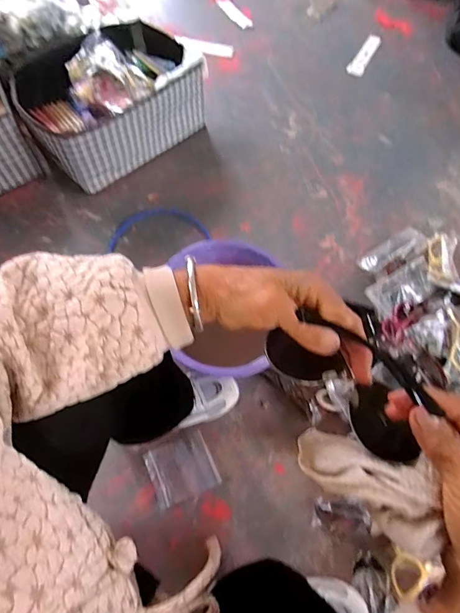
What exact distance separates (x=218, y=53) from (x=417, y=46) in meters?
0.774

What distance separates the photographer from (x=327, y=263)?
3.151 ft

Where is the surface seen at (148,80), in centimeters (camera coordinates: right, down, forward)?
(-22.0, -60.7, 104.1)

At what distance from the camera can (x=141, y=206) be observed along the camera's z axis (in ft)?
3.269

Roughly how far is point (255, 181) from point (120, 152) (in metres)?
0.370

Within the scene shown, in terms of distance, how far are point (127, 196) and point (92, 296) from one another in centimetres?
84.6

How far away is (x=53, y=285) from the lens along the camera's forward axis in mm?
286

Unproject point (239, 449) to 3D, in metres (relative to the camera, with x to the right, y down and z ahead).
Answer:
(0.018, 0.274, 0.743)

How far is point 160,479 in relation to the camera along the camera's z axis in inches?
27.68

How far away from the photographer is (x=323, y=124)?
123.3 centimetres

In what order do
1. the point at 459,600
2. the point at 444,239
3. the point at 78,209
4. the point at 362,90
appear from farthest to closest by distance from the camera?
the point at 362,90 > the point at 78,209 > the point at 444,239 > the point at 459,600

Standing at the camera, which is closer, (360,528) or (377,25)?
(360,528)

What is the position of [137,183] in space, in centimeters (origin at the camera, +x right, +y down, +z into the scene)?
(-25.5, -33.8, 106.1)

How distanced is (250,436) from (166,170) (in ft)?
2.449

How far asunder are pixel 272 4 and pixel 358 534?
1.837 meters

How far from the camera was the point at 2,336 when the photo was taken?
0.261 metres

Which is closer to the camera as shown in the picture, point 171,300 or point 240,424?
point 171,300

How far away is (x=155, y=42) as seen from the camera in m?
1.128

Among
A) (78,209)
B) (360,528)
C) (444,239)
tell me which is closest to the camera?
(360,528)

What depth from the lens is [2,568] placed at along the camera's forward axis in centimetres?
16.5

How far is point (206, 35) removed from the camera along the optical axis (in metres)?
1.538

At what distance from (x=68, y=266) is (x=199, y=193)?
79.8 centimetres

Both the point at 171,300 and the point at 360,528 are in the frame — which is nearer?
the point at 171,300
